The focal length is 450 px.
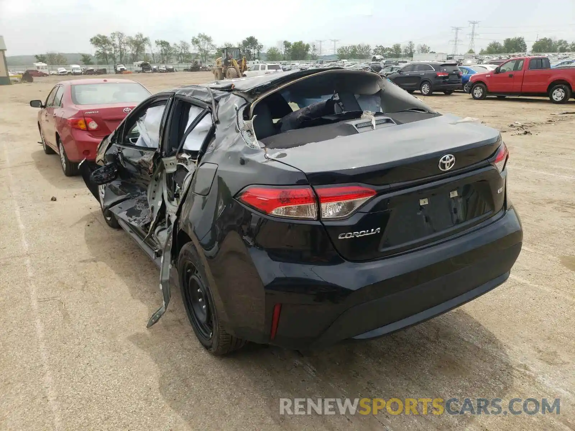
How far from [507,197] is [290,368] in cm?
172

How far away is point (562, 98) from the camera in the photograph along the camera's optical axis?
16.1 metres

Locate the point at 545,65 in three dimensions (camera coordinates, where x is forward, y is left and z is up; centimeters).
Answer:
(1658, -949, 552)

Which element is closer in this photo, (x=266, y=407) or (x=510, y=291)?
(x=266, y=407)

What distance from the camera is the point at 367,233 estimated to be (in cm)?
213

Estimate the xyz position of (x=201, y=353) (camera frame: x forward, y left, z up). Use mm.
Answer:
(2973, 570, -914)

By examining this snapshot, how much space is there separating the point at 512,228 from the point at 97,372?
2.67 metres

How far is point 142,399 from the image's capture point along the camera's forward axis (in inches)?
101

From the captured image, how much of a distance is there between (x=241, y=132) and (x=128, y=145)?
2.29 metres

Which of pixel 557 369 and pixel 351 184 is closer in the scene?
pixel 351 184

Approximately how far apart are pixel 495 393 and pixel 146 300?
2626mm

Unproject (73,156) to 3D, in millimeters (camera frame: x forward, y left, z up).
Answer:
(7367, 3493, 966)

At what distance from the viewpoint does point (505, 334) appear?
303 cm

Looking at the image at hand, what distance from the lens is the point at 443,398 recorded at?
2475 mm

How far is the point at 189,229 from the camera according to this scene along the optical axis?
272 centimetres

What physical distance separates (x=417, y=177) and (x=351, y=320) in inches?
30.5

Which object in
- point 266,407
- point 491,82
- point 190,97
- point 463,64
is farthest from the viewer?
point 463,64

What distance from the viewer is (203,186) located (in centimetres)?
264

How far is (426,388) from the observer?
8.41 ft

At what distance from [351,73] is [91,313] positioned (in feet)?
8.78

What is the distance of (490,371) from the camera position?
2676mm

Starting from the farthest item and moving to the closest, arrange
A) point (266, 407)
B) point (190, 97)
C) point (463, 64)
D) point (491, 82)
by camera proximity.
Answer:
1. point (463, 64)
2. point (491, 82)
3. point (190, 97)
4. point (266, 407)
